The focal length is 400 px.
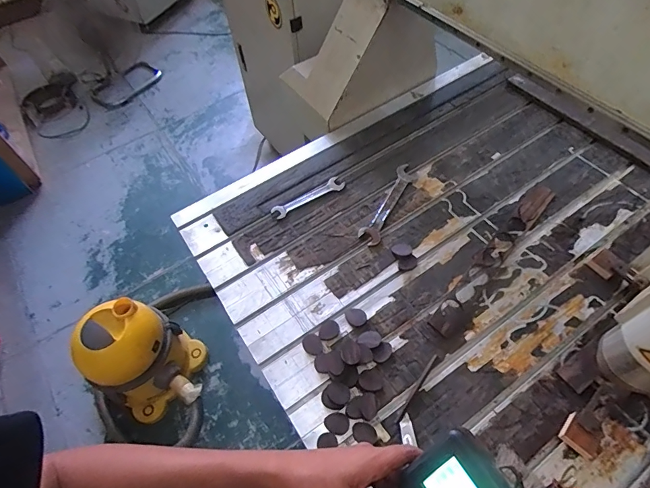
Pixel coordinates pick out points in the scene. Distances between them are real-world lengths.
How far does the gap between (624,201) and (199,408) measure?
4.787 ft

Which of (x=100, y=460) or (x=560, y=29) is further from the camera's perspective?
(x=560, y=29)

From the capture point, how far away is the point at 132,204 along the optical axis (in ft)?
6.652

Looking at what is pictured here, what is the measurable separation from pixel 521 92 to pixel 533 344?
2.556 ft

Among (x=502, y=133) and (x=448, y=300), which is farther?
(x=502, y=133)

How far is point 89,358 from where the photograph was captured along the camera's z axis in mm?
1205

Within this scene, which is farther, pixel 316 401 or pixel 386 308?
pixel 386 308

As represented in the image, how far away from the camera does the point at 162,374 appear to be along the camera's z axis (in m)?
1.317

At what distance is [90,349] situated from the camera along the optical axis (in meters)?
1.203

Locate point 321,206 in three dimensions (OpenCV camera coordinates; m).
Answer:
(-0.008, -0.091, 0.962)

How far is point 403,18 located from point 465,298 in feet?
2.204

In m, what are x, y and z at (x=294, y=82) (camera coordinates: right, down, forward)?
(-0.089, -0.465, 1.144)

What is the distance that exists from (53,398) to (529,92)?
191.6cm

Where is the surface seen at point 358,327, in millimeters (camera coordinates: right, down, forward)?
(66, 166, 793)

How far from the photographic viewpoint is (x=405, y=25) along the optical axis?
96.2 centimetres

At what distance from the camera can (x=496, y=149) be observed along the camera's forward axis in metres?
1.033

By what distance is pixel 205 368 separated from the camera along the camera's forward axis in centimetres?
151.6

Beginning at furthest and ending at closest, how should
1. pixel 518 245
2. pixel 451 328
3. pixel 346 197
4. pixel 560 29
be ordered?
pixel 346 197, pixel 518 245, pixel 451 328, pixel 560 29

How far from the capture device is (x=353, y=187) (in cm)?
98.9

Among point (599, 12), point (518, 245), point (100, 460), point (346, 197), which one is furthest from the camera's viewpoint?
point (346, 197)

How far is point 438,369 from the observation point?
73.8 cm

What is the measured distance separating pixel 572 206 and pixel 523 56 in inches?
15.37

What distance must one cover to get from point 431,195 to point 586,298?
15.23 inches
